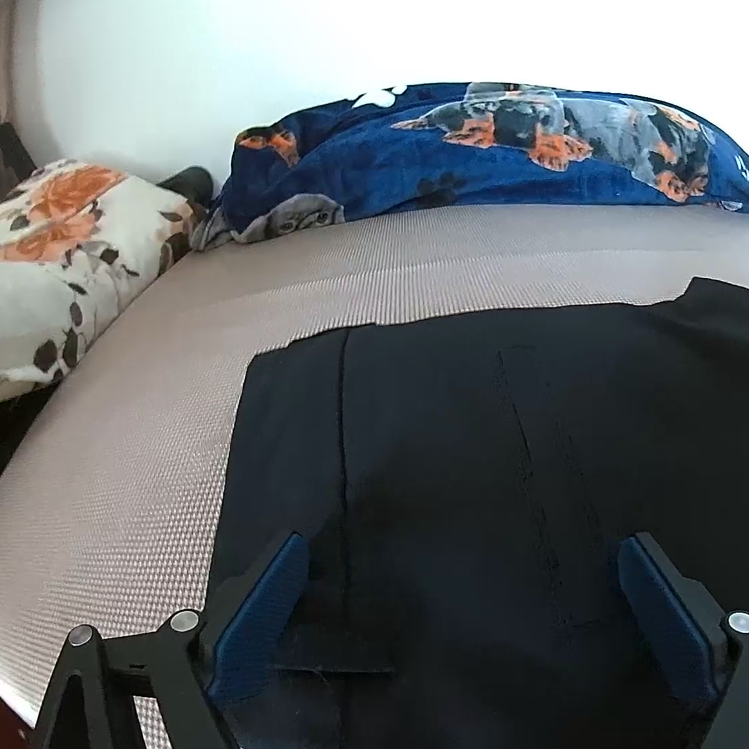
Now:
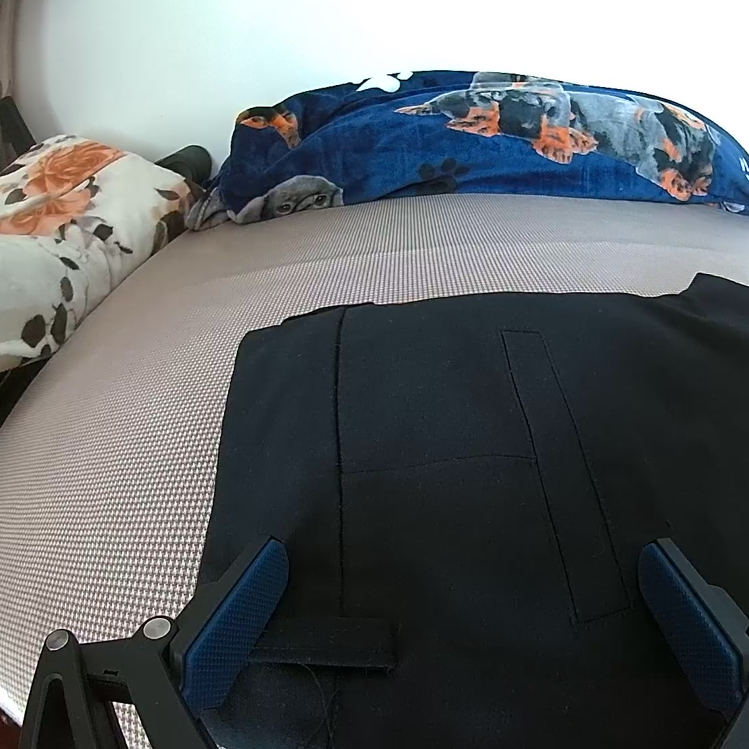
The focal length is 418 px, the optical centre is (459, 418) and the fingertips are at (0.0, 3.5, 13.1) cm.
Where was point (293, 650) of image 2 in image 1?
[305, 657]
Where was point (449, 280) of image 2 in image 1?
[450, 297]
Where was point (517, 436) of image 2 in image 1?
[513, 451]
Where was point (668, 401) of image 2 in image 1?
[656, 416]
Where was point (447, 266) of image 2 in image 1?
[447, 283]
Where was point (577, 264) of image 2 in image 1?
[574, 274]
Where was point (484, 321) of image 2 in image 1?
[483, 338]
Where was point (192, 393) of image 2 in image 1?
[202, 416]
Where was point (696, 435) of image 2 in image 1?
[683, 450]
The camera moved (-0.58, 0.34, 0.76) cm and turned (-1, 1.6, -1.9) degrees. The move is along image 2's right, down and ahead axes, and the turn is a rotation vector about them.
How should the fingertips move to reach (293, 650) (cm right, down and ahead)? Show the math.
Match in image 1: (305, 657)
Lens distortion: too large to triangulate
Depth by eye ≈ 9.3 cm
Right of the camera ≈ -4.4 cm
Down from the camera ≈ 6.2 cm
From the fingertips = (right, down, depth) - fingertips = (-4.4, 6.2, 9.3) - (0.0, 3.5, 13.1) = (-4.4, 2.7, -3.8) cm
Between the fingers? maybe
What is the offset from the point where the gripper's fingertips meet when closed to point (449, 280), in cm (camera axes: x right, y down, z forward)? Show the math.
Match in image 1: (450, 297)
Lens distortion: small
Without the rotation = (450, 297) rotated by (1, -1.6, 1.9) degrees = (442, 289)
Shift in y = 289 - 280 = 9 px, too small to triangulate
Depth by eye ≈ 27.1 cm
Right of the camera ≈ -0.7 cm
Down from the camera ≈ -9.3 cm
From the fingertips = (right, down, depth) - fingertips = (-0.7, -9.3, 27.1) - (0.0, 3.5, 13.1) = (-0.7, -12.8, 14.0) cm
Between the fingers? no
